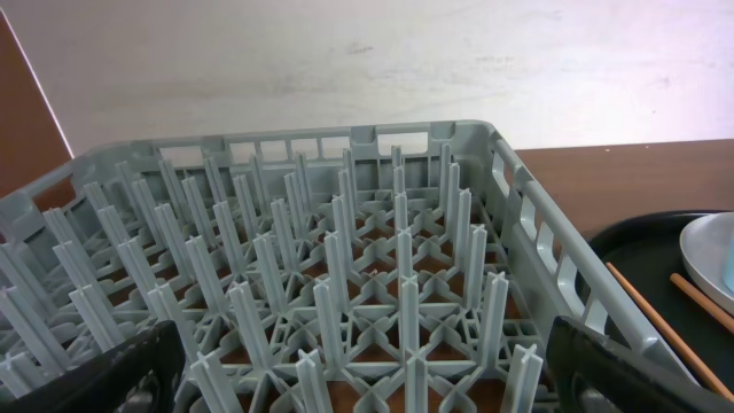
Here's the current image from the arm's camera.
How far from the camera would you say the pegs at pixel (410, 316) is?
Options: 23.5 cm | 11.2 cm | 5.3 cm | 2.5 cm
23.5 cm
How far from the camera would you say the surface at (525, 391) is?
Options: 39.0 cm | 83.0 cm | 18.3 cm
18.3 cm
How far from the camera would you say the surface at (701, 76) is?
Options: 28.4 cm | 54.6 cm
54.6 cm
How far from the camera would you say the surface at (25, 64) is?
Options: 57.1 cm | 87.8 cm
57.1 cm
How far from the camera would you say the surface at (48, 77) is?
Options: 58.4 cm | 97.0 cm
58.4 cm
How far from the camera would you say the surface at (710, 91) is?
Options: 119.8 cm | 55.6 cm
55.6 cm
